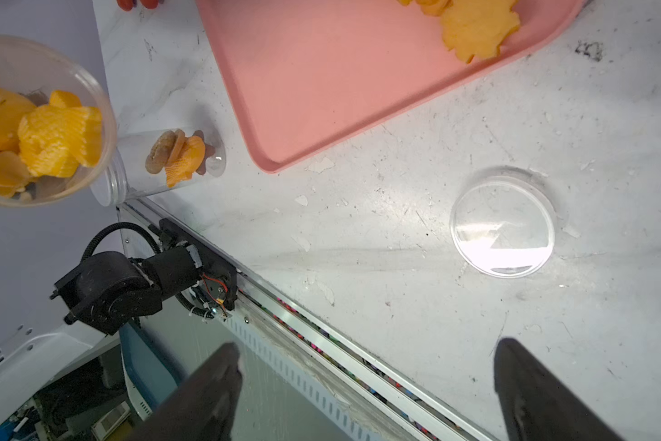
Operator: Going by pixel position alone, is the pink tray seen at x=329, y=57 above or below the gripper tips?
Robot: Above.
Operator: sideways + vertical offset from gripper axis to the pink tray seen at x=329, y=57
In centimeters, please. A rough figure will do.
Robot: Left: 3 cm; up: 6 cm.
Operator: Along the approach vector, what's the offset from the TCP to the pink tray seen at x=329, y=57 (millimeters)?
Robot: Roughly 210 mm.
